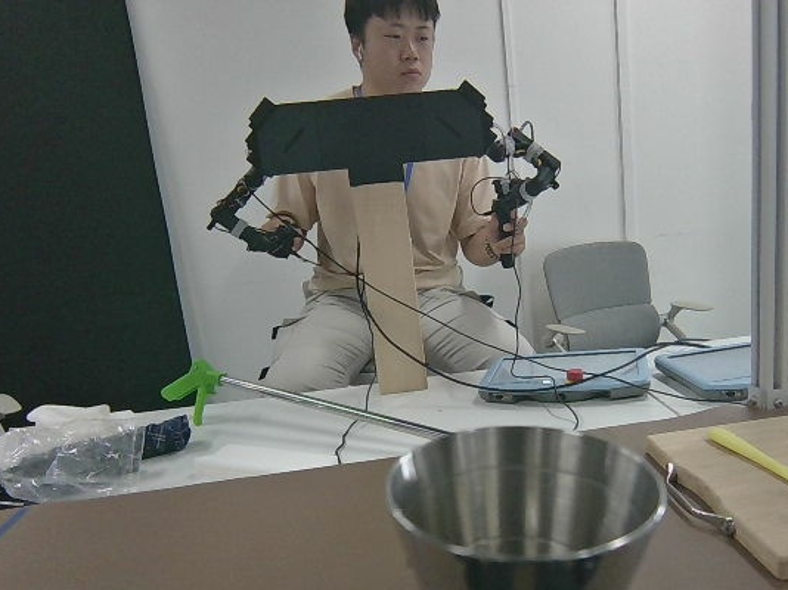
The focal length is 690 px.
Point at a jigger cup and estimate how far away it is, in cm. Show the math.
Position in the image: (503, 575)
Edge pixels: (412, 567), (636, 567)
Size in the image = 636 − 412 = 224 px
Physical size ≈ 6.7 cm
Distance = focal length × physical size / size in the image = 690 × 6.7 / 224 = 20.6 cm
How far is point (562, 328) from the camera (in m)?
2.343
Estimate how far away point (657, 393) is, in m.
1.120
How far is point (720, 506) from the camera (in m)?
0.522
